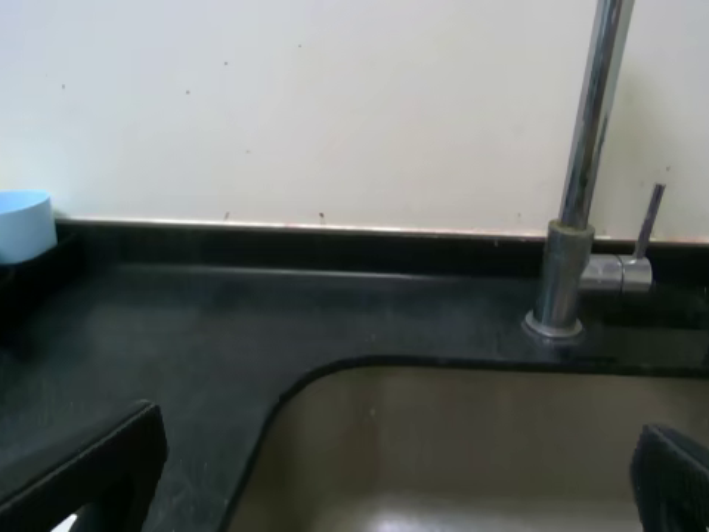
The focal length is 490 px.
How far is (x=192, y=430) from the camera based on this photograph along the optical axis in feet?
1.065

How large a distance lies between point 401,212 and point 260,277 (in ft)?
0.527

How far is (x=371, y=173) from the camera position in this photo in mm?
483

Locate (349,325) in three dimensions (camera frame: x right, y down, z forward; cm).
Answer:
(-0.4, 5.3, 43.0)

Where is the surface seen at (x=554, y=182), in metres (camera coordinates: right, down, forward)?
(0.200, -0.083, 0.467)

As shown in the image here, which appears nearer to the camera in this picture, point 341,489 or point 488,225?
point 341,489

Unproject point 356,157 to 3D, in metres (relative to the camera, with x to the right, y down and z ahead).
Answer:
(0.003, -0.106, 0.478)

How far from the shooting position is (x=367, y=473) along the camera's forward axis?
1.369 ft

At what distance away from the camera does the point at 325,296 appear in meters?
0.478

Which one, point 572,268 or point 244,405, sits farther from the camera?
point 572,268

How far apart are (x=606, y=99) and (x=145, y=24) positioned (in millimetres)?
396

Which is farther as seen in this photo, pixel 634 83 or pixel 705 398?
pixel 634 83

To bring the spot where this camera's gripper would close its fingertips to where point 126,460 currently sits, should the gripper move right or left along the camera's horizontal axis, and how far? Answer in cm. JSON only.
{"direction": "left", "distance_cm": 4.9}

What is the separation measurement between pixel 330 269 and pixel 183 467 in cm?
25.9

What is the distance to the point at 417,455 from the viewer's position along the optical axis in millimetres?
420

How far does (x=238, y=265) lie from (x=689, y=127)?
469 mm

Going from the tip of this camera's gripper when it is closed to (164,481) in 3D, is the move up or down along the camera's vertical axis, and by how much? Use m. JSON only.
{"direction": "down", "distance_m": 0.090}

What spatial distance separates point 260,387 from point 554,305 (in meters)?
0.248

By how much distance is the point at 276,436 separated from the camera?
1.097 feet

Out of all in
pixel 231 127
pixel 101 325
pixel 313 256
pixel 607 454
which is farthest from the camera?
pixel 313 256

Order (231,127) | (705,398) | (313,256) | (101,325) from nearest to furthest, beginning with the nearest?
(705,398) < (101,325) < (231,127) < (313,256)

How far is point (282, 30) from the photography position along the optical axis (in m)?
0.438

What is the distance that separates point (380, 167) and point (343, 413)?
0.236 metres

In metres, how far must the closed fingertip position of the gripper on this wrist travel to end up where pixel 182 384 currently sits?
0.306

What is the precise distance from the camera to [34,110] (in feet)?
1.621

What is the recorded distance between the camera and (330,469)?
1.296 feet

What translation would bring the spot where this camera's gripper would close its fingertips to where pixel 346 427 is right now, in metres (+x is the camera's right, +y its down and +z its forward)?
(-0.015, 0.097, 0.300)
